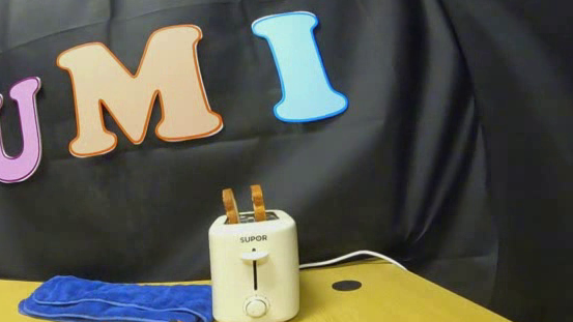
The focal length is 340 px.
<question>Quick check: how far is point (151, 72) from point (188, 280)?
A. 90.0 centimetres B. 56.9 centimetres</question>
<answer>B</answer>
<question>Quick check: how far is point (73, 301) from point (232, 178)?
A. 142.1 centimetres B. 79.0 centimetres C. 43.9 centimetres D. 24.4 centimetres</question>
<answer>C</answer>
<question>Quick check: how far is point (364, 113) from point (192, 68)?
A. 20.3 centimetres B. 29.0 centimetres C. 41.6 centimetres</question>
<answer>C</answer>
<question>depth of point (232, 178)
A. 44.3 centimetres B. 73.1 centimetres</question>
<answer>B</answer>
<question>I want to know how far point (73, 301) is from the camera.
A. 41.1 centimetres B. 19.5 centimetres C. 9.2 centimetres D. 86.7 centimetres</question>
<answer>A</answer>
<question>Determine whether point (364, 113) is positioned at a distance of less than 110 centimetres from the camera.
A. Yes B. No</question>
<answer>A</answer>
